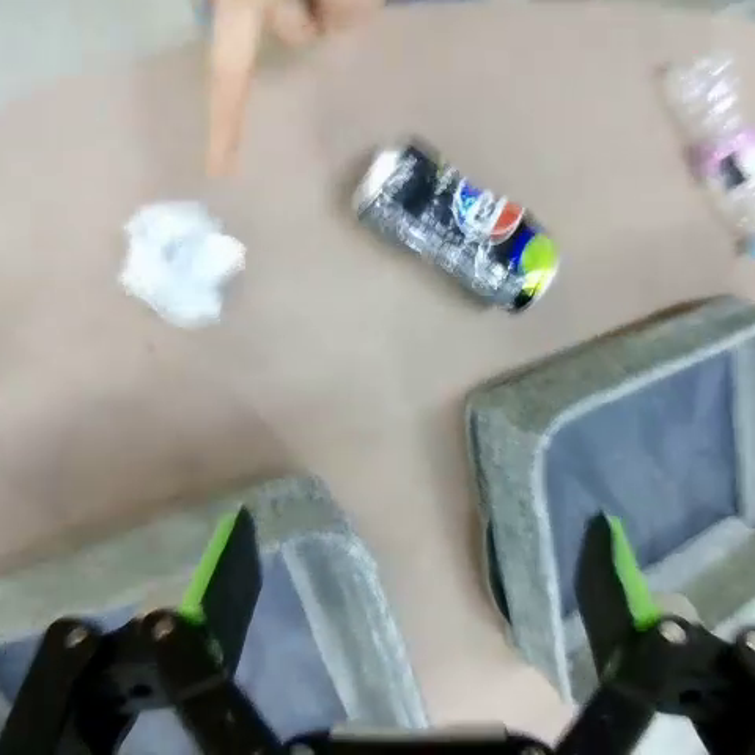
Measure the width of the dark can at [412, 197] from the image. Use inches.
My estimate is 2 inches.

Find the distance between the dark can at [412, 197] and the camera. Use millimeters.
That's 273 millimeters.

